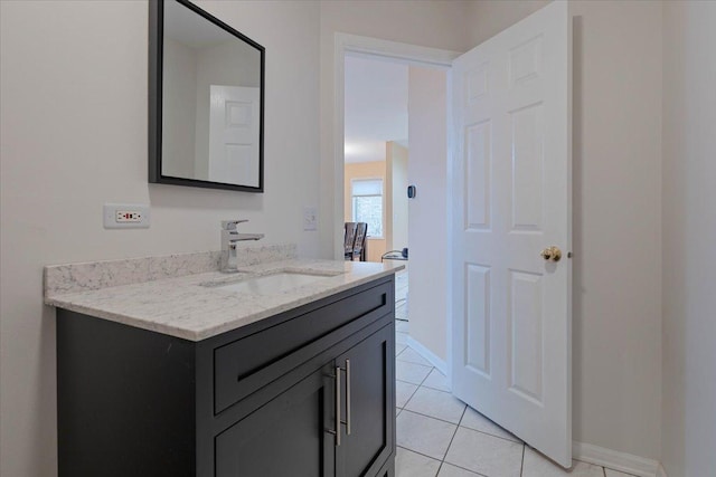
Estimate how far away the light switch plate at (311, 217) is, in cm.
182.0
